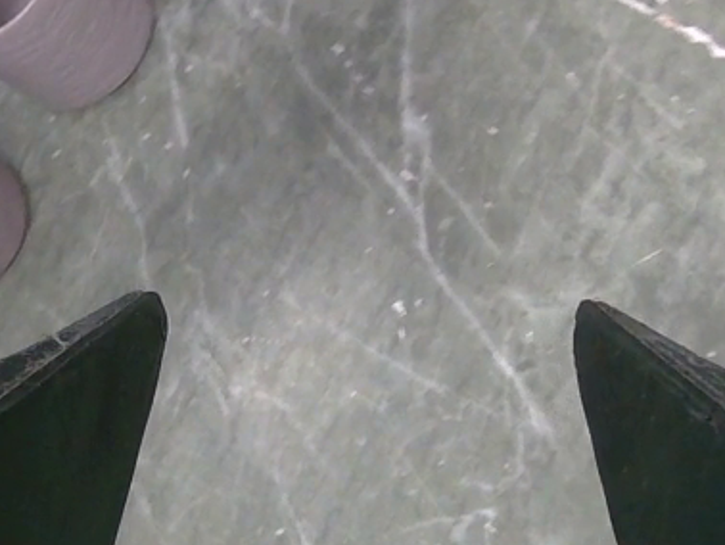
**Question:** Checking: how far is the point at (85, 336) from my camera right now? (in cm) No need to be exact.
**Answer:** Approximately 12 centimetres.

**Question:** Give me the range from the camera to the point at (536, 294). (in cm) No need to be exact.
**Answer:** 36 centimetres.

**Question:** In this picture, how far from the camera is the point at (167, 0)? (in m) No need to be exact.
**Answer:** It's about 0.44 metres away.

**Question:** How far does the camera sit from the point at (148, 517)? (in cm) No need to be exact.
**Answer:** The point at (148, 517) sits about 40 centimetres away.

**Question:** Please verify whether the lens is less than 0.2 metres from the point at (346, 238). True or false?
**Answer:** false

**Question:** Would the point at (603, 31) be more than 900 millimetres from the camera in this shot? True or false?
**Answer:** false

